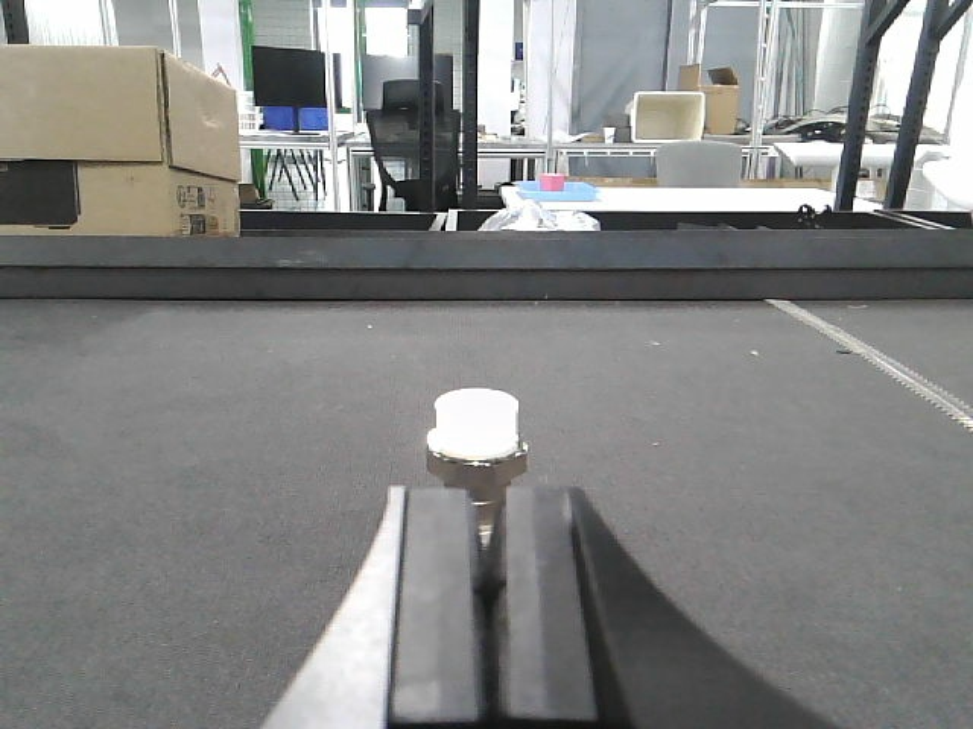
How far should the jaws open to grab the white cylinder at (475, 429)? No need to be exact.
Best guess: 4 cm.
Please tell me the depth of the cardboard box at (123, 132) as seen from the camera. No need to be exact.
Depth: 86 cm.
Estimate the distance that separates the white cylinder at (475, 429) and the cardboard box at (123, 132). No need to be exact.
71 cm
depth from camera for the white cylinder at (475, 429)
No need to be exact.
35 cm.
